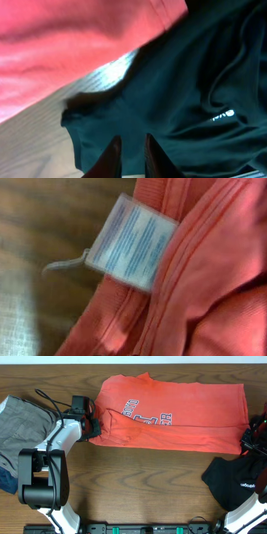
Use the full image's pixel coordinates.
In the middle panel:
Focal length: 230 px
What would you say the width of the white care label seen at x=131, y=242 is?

~29 millimetres

